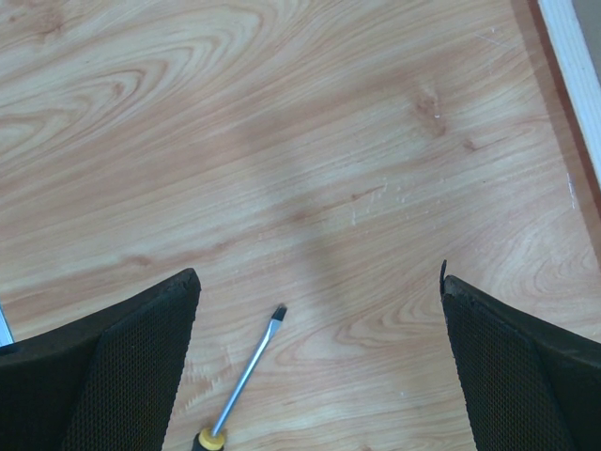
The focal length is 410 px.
Q1. Checking: how far is the screwdriver at pixel 244,377 from my camera right now? No need to be exact.
A1. 27 cm

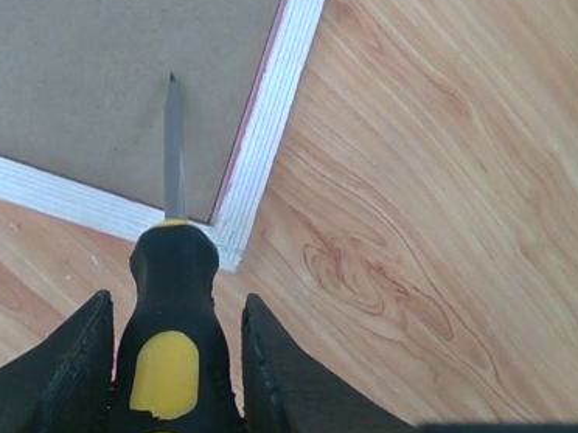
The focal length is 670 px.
Q2. Checking: how far is the black-and-yellow-handled screwdriver at pixel 173,155 from my camera right now? No need to be exact.
A2. 25 cm

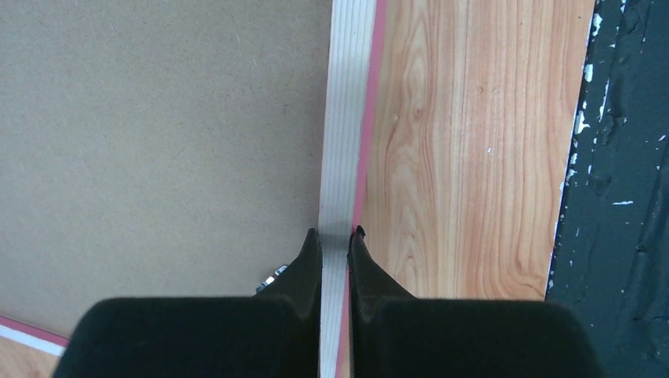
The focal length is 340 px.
Q3. Checking: how far is the pale wood strip at pixel 347,142 from my camera right now? No need to be exact.
A3. 12 cm

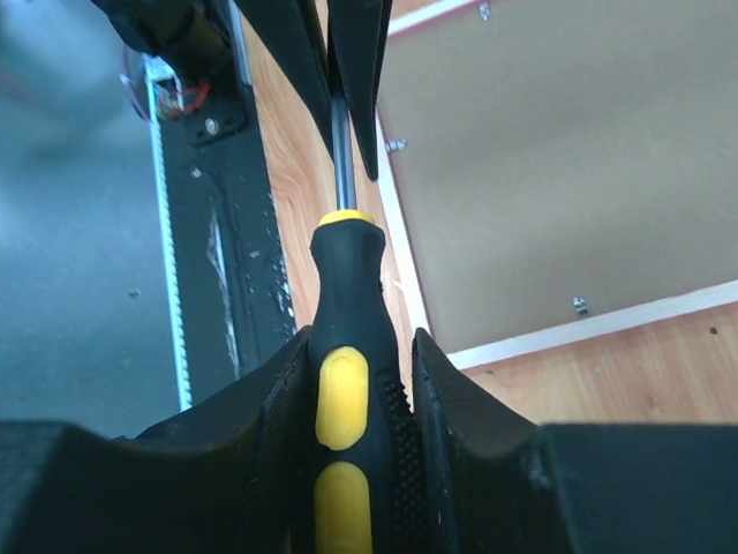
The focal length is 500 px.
Q4. Checking: how far is the handle at pixel 345,346 from my camera right now? No need to be exact.
A4. 11 cm

